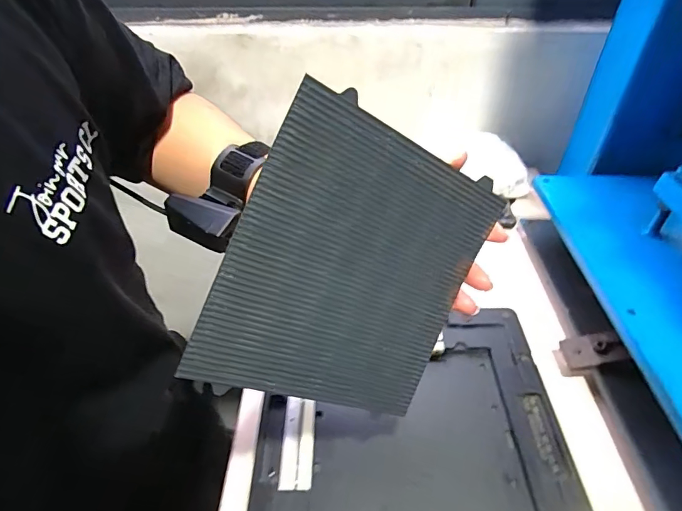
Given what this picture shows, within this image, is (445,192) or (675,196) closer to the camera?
(445,192)

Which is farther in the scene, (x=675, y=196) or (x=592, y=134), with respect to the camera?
(x=592, y=134)

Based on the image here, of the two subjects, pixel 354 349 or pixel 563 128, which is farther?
pixel 563 128

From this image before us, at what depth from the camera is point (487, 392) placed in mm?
425

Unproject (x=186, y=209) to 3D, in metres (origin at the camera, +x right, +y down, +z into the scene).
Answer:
(-0.121, -0.036, 0.337)

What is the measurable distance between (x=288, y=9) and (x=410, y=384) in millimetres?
638

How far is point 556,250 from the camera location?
24.83 inches

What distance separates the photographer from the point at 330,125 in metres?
0.252

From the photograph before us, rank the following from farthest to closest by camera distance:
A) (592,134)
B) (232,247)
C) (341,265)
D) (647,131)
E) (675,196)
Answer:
(592,134)
(647,131)
(675,196)
(341,265)
(232,247)

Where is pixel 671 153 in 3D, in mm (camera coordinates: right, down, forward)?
(459, -142, 597)

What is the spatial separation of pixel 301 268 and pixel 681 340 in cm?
38.9

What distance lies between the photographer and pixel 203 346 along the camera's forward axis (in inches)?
10.08

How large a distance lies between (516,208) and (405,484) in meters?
0.536

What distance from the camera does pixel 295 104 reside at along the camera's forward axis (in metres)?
0.241

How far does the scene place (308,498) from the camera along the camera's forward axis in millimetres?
355

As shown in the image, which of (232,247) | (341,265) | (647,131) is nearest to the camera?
(232,247)

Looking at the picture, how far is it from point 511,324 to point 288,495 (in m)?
0.285

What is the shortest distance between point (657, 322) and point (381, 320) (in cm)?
30.9

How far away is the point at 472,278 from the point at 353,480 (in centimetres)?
20.2

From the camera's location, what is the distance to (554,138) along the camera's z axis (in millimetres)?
745

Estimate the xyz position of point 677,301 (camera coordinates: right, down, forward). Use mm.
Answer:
(354, 48, 452)

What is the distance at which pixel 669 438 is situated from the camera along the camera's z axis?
429mm

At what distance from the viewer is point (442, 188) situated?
0.299 m
